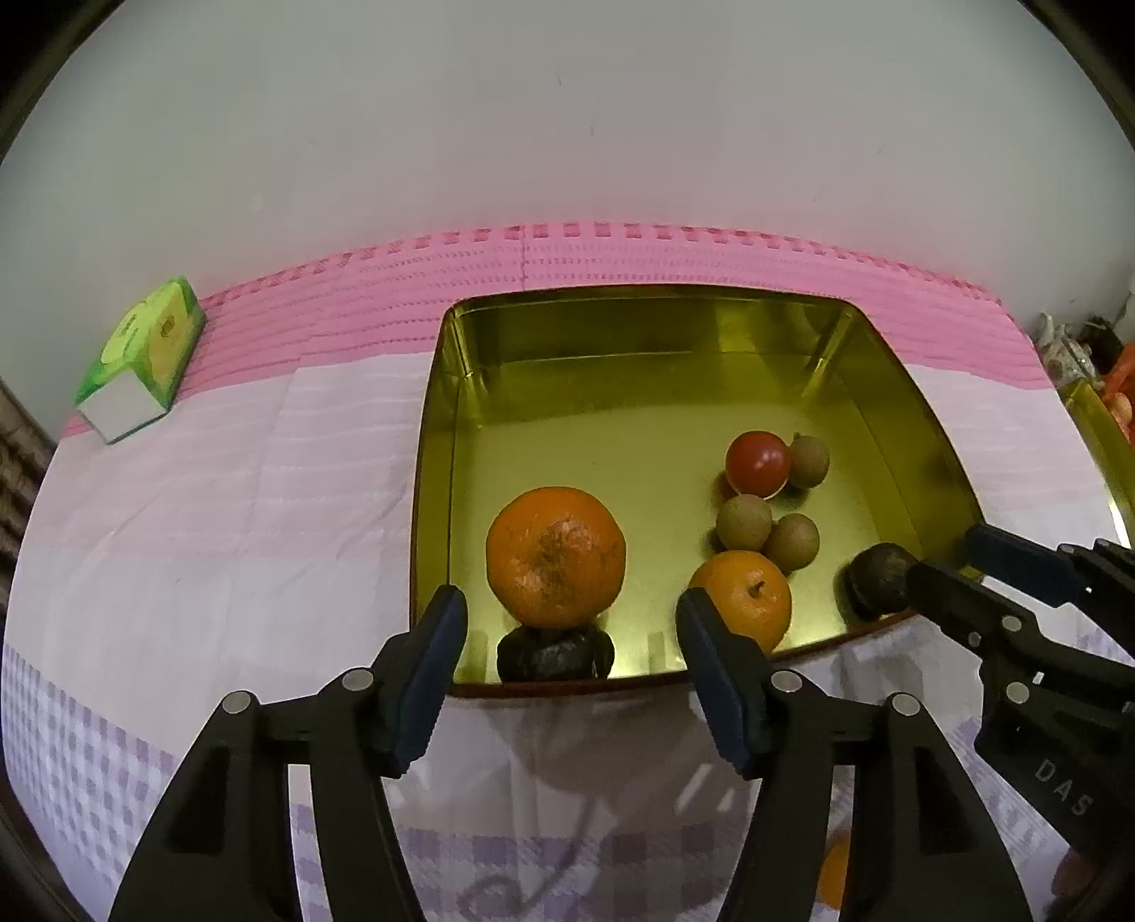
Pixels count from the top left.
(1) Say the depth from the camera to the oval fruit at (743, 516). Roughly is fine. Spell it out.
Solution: sixteen centimetres
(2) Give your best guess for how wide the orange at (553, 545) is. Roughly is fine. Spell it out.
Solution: four centimetres
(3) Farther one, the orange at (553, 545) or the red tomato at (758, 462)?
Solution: the red tomato
